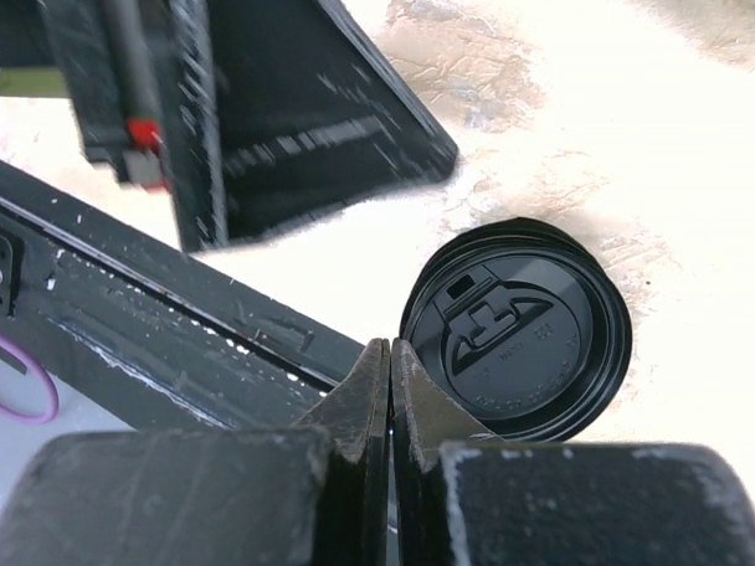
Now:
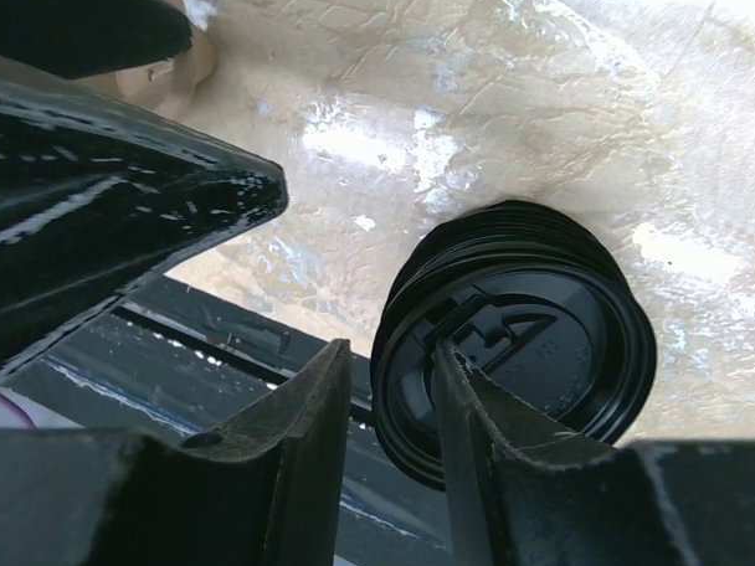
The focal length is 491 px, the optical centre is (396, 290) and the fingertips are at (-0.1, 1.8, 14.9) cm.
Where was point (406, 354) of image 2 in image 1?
[428, 321]
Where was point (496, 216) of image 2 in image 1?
[508, 224]
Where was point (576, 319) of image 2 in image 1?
[569, 308]
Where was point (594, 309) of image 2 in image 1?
[583, 302]
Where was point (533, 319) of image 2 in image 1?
[534, 301]
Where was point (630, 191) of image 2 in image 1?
[617, 220]
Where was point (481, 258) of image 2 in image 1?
[496, 242]
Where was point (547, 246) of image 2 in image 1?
[550, 241]
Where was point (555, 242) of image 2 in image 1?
[557, 241]
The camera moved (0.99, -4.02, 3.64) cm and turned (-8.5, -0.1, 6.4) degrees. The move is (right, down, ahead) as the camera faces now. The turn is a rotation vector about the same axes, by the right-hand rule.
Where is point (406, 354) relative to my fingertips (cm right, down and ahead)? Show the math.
Match in image 1: (428, 321)
Lens distortion: small
Corrected for the turn = (428, 321) rotated by (8.5, 0.1, -6.4) degrees = (428, 244)
Shift in y = 244 - 354 = -110 px
Pixels from centre = 244 - 290 = -46 px
Depth = (focal length × move down - pixels from centre × move ahead) / shift = (491 × (-4.02) - (-46) × 3.64) / (-110) = (-1973.82 - (-167.44)) / (-110) = -1806.38 / (-110) = 16.4 cm
Right of the camera = (x - centre x) × depth / focal length = (406 - 396) × 16.4 / 491 = 0.3 cm
Down from the camera = (y - centre y) × depth / focal length = (354 - 290) × 16.4 / 491 = 2.1 cm
From the fingertips = (right, down, depth) - fingertips = (0.3, 2.1, 16.4) - (-0.1, 1.8, 14.9) = (0.4, 0.3, 1.5) cm
Is that point where the fingertips would close? maybe
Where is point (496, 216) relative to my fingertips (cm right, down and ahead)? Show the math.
Match in image 1: (508, 224)
Lens distortion: small
Corrected for the turn = (508, 224) rotated by (8.5, 0.1, -6.4) degrees = (500, 135)
Shift in y = 135 - 216 = -81 px
Pixels from centre = 135 - 290 = -155 px
Depth = (focal length × move down - pixels from centre × move ahead) / shift = (491 × (-4.02) - (-155) × 3.64) / (-81) = (-1973.82 - (-564.2)) / (-81) = -1409.62 / (-81) = 17.4 cm
Right of the camera = (x - centre x) × depth / focal length = (496 - 396) × 17.4 / 491 = 3.5 cm
Down from the camera = (y - centre y) × depth / focal length = (216 - 290) × 17.4 / 491 = -2.6 cm
From the fingertips = (right, down, depth) - fingertips = (3.5, -2.6, 17.4) - (-0.1, 1.8, 14.9) = (3.6, -4.4, 2.5) cm
Is that point where the fingertips would close? no
